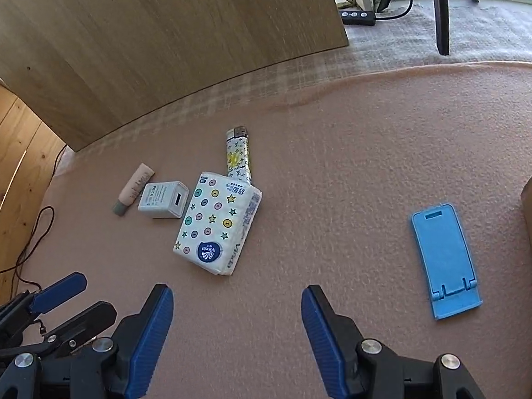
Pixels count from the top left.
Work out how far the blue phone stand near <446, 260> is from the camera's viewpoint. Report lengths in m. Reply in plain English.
Along the camera's viewing axis, the blue phone stand near <446, 260> is 0.150m out.
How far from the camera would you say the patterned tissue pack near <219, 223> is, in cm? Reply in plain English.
In this image, the depth of the patterned tissue pack near <219, 223> is roughly 22.1cm.
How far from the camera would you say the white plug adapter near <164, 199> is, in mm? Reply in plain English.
Relative to the camera, the white plug adapter near <164, 199> sits at a depth of 279mm.
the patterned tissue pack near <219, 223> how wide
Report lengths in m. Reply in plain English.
A gripper closing on the patterned tissue pack near <219, 223> needs an opening of about 0.057m.
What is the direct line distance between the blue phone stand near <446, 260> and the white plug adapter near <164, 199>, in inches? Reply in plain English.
The Euclidean distance from the blue phone stand near <446, 260> to the white plug adapter near <164, 199> measures 10.0in.
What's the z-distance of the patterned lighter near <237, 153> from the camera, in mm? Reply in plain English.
The distance from the camera to the patterned lighter near <237, 153> is 272mm.
